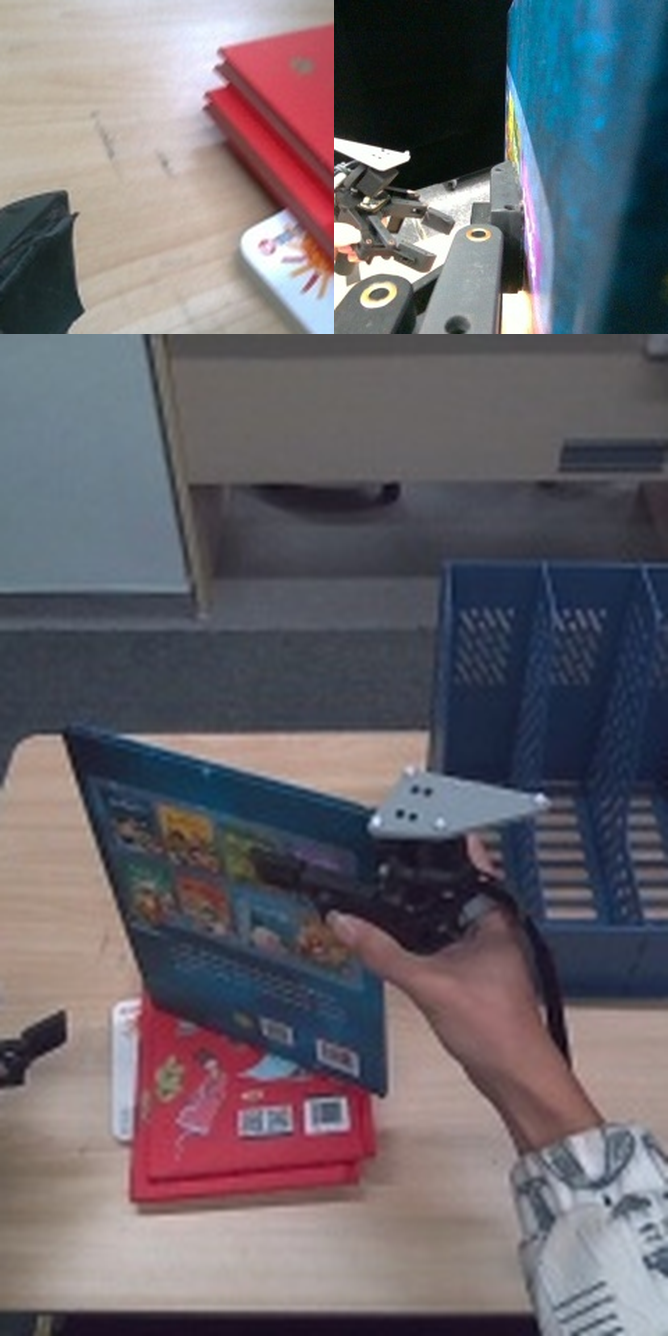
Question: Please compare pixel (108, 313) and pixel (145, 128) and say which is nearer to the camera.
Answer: pixel (108, 313)

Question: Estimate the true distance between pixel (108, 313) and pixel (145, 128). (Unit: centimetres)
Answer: 9.5

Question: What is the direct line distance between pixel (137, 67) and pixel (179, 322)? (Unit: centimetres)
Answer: 14.5

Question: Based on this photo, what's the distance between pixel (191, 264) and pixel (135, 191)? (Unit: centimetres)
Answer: 4.1

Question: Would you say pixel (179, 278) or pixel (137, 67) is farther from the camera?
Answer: pixel (137, 67)

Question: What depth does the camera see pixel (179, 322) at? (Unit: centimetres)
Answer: 18.3

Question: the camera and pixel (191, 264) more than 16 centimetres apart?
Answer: Yes

